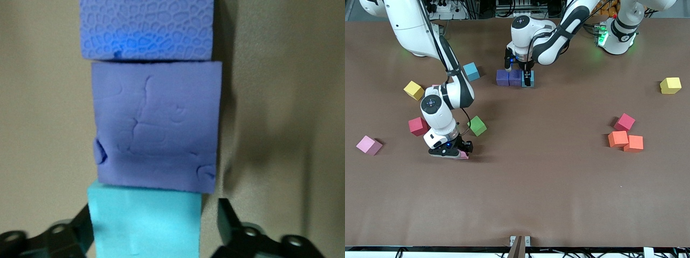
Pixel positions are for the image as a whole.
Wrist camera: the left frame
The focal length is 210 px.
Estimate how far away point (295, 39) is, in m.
0.132
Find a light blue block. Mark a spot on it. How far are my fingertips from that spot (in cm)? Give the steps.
Where the fingertips would meet: pixel (161, 209), depth ≈ 16.4 cm
Light blue block: pixel (145, 223), depth ≈ 11.0 cm
Ahead = object depth - fingertip depth = 11.0 - 16.4 = -5.4 cm
Right of the fingertips ≈ -0.5 cm
Down from the fingertips ≈ -1.3 cm
Total distance = √(ahead² + right² + down²) = √((-5.4)² + (-0.5)² + (-1.3)²) = 5.6 cm
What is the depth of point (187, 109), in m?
0.092
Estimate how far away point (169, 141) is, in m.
0.096
